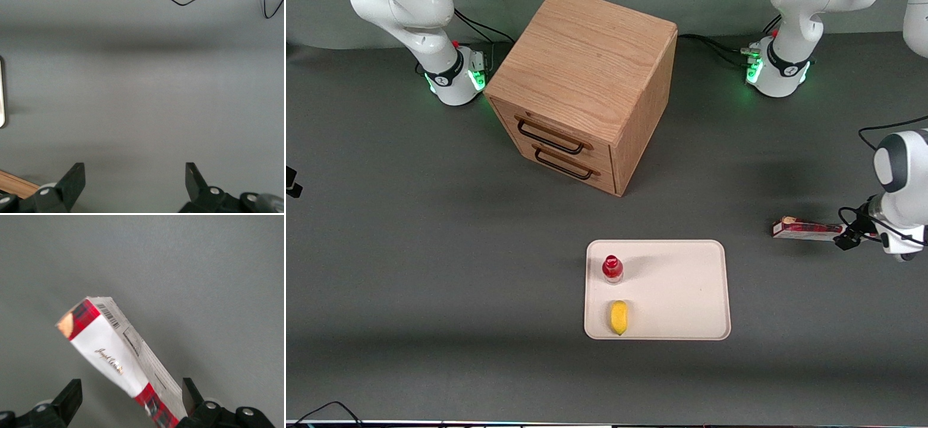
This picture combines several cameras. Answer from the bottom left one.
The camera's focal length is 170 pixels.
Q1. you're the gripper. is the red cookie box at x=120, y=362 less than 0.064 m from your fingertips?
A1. yes

